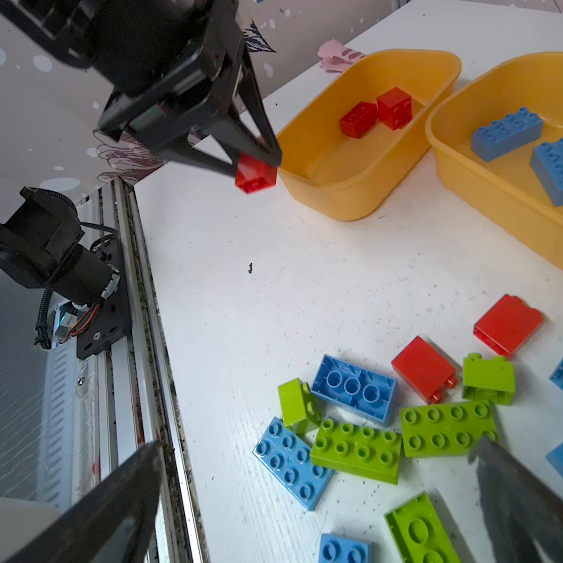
> The small red lego @ (x=511, y=321) stays put; if you carried the small green brick @ (x=361, y=450) there, would you move it right or left across the image?
right
> Is the small red lego @ (x=511, y=321) too wide to be grasped by fingers that can open only to 10 cm?
no
> To land on the small green brick @ (x=361, y=450), should the small red lego @ (x=511, y=321) move up or down on screen?
down
